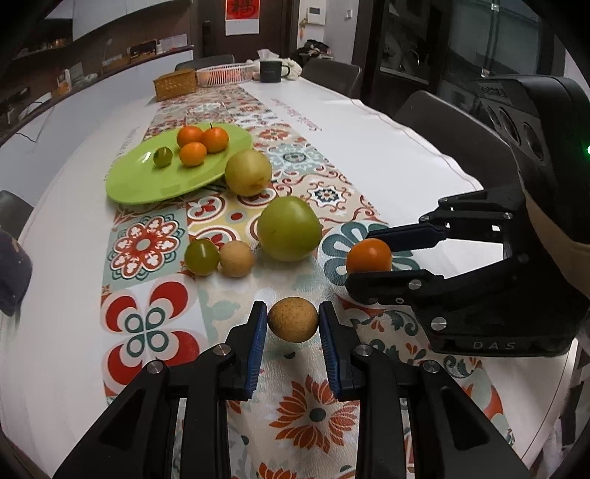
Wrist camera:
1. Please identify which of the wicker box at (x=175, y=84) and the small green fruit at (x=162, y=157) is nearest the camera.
the small green fruit
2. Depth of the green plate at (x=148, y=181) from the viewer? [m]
around 0.25 meters
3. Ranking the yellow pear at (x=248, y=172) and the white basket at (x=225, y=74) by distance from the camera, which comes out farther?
the white basket
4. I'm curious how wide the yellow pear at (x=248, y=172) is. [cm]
around 5 centimeters
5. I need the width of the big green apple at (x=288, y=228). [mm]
around 47 millimeters
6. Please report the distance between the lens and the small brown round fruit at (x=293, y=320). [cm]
around 11 centimeters
